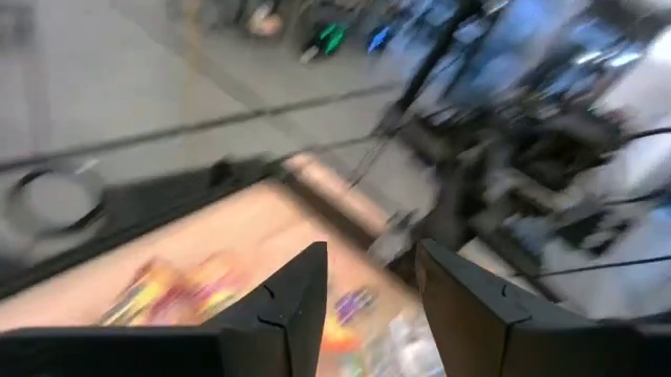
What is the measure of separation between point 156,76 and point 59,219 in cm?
158.8

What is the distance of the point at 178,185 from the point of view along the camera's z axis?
3.343ft

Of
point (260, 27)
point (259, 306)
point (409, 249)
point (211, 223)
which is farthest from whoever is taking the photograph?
point (260, 27)

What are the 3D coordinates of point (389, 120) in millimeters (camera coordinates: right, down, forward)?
(162, -226, 1076)

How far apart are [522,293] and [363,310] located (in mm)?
567

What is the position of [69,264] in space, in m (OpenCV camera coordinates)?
(-0.347, 0.093, 0.434)

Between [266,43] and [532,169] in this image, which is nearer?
[532,169]

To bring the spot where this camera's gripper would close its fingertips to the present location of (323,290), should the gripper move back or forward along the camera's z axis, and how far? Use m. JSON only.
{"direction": "back", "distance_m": 0.019}

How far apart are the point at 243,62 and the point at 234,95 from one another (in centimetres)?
86.2

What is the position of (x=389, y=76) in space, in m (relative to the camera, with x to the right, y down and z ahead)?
(0.829, -1.870, 5.500)

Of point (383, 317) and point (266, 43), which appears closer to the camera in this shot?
point (383, 317)

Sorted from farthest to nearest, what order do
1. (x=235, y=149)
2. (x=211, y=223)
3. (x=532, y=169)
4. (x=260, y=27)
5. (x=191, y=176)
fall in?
1. (x=260, y=27)
2. (x=235, y=149)
3. (x=191, y=176)
4. (x=211, y=223)
5. (x=532, y=169)

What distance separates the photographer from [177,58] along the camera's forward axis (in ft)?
9.693

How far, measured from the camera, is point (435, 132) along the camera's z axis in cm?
105.9

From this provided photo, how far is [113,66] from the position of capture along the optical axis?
241.6 centimetres

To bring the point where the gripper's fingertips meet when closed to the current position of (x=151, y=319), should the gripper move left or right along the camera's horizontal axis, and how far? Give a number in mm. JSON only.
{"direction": "left", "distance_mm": 223}

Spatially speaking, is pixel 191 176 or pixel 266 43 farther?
pixel 266 43

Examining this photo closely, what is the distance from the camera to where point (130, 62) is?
2556 millimetres

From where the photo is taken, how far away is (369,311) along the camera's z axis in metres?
0.607

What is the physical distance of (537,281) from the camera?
840mm

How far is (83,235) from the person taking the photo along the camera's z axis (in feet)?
4.420

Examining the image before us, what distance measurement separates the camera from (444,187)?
2.285ft

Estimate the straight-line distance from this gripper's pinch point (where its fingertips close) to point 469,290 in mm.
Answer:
42

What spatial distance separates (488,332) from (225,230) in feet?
1.930

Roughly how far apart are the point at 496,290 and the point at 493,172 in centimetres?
33.6

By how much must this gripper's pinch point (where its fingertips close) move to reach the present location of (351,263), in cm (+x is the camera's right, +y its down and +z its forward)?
(1.7, 12.5, 57.7)

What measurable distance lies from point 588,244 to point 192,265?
51.8 centimetres
